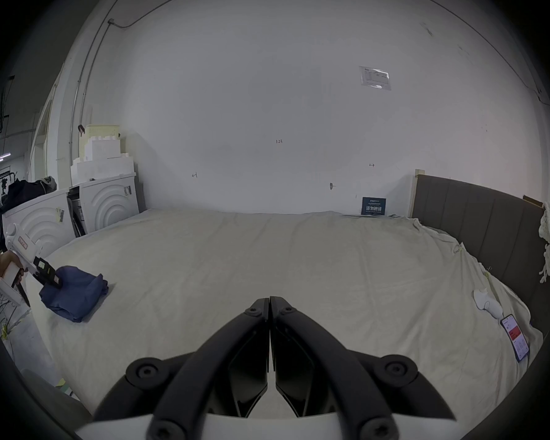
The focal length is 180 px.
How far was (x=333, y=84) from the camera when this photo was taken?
87.6 cm

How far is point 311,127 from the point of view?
0.993 metres

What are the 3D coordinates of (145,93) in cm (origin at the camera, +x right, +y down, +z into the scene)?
(-119.6, -118.9, 104.1)

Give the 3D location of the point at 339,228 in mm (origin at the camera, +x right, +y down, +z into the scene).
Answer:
(309, 41, 803)

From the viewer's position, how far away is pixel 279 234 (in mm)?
749

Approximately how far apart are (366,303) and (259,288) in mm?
265

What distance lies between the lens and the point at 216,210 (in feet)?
4.124

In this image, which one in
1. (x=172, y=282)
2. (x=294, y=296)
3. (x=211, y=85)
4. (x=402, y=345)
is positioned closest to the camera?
(x=402, y=345)

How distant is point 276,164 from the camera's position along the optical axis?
109.8cm

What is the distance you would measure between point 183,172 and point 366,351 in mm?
1457

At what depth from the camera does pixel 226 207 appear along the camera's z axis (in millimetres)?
1235

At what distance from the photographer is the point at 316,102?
93.4 cm

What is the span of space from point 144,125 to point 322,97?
1.484 meters

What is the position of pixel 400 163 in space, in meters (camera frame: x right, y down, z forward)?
(0.846, -0.386, 0.950)

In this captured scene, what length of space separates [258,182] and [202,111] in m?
0.693

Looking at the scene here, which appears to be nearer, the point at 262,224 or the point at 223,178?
the point at 262,224

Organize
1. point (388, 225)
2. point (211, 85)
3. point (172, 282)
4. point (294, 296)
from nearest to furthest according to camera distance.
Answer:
point (294, 296) → point (172, 282) → point (388, 225) → point (211, 85)

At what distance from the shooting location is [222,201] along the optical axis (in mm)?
1229

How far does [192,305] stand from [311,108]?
1.169m

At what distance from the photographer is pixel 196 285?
412 millimetres

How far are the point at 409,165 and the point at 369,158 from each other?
0.320 meters

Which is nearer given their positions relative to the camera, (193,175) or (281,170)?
(281,170)
